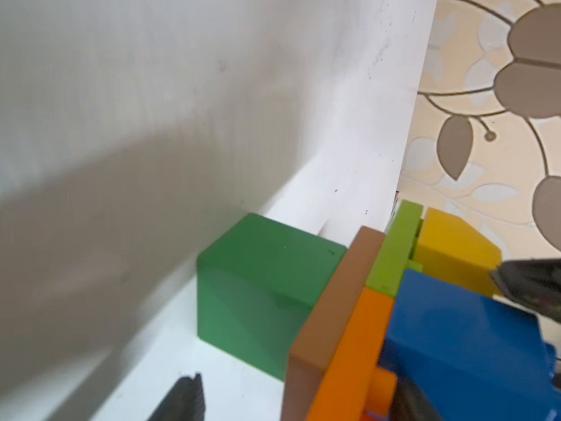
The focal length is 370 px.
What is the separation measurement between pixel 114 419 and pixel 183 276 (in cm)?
3.7

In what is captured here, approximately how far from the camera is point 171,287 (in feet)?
0.349

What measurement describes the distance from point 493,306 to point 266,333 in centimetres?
6.7

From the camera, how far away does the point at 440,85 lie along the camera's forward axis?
59.2 centimetres

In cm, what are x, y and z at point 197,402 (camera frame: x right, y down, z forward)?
(-2.0, 4.3, 9.3)

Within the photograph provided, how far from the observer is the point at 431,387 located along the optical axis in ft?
0.298

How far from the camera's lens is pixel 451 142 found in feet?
2.053

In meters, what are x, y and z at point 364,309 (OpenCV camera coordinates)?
(0.022, 0.024, 0.099)

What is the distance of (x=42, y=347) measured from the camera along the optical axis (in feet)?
0.244

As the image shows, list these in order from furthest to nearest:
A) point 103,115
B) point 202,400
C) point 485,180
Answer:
point 485,180, point 202,400, point 103,115

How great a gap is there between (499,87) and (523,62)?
45 millimetres

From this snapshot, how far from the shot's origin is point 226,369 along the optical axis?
161 millimetres

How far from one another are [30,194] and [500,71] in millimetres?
645

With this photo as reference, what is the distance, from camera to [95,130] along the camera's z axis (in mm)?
69

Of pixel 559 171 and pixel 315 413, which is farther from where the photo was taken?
pixel 559 171

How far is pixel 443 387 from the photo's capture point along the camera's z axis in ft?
0.294

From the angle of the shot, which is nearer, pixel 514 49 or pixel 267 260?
pixel 267 260

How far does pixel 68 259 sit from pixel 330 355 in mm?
59

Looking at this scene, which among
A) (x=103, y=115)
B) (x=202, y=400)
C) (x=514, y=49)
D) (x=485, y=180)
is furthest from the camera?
(x=485, y=180)

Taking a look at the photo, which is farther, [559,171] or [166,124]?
[559,171]

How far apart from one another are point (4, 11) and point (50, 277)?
0.138 ft

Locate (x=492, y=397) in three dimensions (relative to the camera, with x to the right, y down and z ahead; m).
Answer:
(0.049, 0.040, 0.086)

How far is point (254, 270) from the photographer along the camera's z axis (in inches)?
4.48
